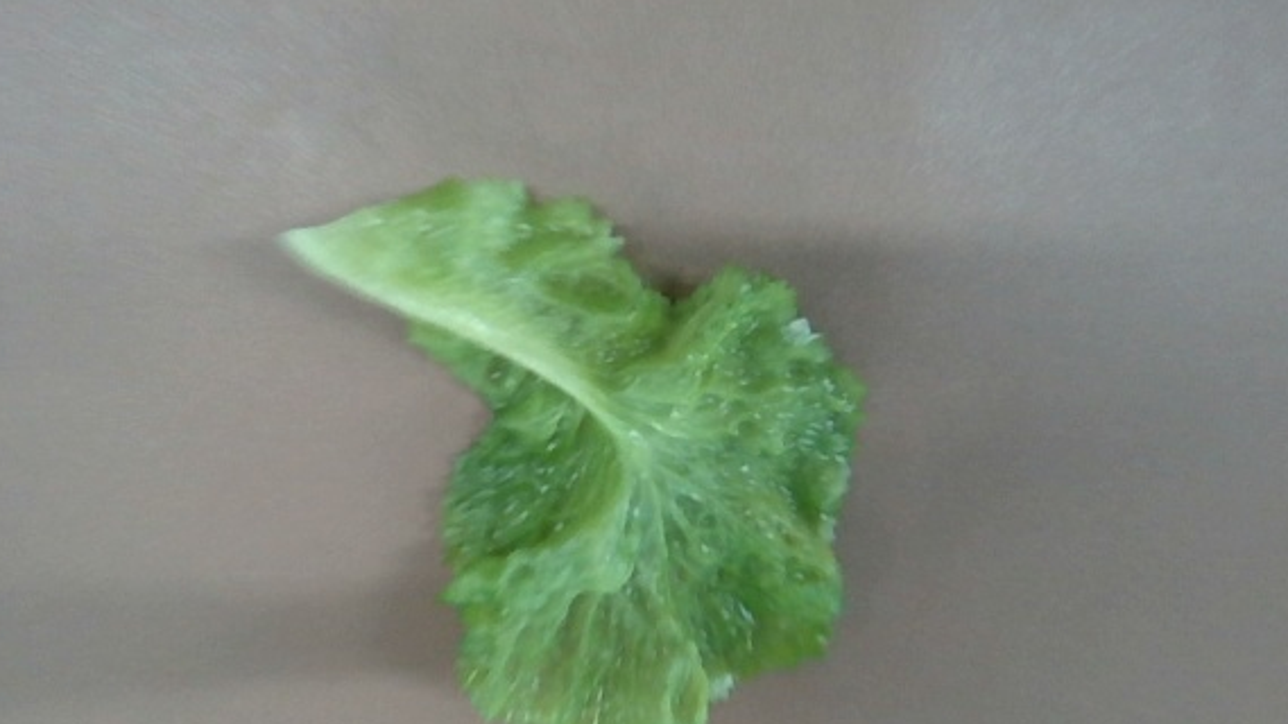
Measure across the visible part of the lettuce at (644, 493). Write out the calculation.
Actual span ~ 14.8 cm
Edge pixels: (519, 185), (727, 694)
Apparent span = sqrt((727 - 519)**2 + (694 - 185)**2) = 550 px
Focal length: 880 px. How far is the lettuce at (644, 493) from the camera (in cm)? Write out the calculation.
Distance from the camera = focal length * actual span / apparent span = 880 * 14.8 / 550 = 23.7 cm
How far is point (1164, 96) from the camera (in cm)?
21.9
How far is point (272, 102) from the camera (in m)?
0.199
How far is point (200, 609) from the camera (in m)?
0.239
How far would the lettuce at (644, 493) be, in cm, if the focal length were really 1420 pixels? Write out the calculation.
Distance from the camera = focal length * actual span / apparent span = 1420 * 14.8 / 550 = 38.2 cm
